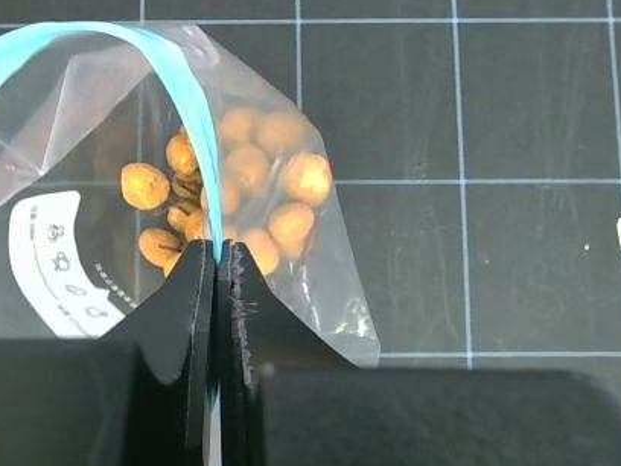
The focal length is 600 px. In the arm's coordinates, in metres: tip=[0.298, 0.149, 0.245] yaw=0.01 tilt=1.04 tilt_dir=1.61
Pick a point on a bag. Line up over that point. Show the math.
Bag: pixel (37, 183)
Going straight down, the gripper lands at: (238, 273)
Gap right in the image ≈ -0.130 m
Gap up in the image ≈ 0.057 m
Image right, in the arm's axes = (cos(yaw), sin(yaw)) = (cos(0.01), sin(0.01)) = (1.000, 0.010)
Image up, in the arm's axes = (-sin(yaw), cos(yaw)) = (-0.010, 1.000)
Move = gap right × image right + gap up × image up = -0.130 × (1.000, 0.010) + 0.057 × (-0.010, 1.000) = (-0.131, 0.056) m
Goal = tip + move = (0.298, 0.149) + (-0.131, 0.056) = (0.167, 0.205) m
Distance to move = √((-0.131)² + 0.056²) = 0.142 m
Lined up before moving (within 0.02 m)? 0.142 ≥ 0.02, so no
